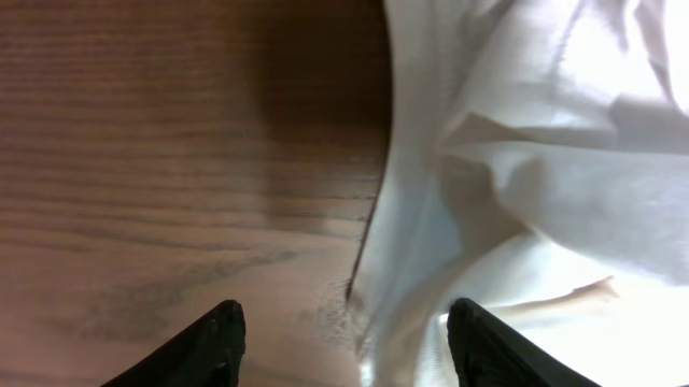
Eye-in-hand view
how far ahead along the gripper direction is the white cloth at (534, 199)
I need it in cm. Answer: Along the gripper's pointing direction, the white cloth at (534, 199) lies ahead of the fingertips by 4.5 centimetres.
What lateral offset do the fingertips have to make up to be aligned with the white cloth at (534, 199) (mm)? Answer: The arm's lateral step to align the jaws with the white cloth at (534, 199) is 71 millimetres to the right.
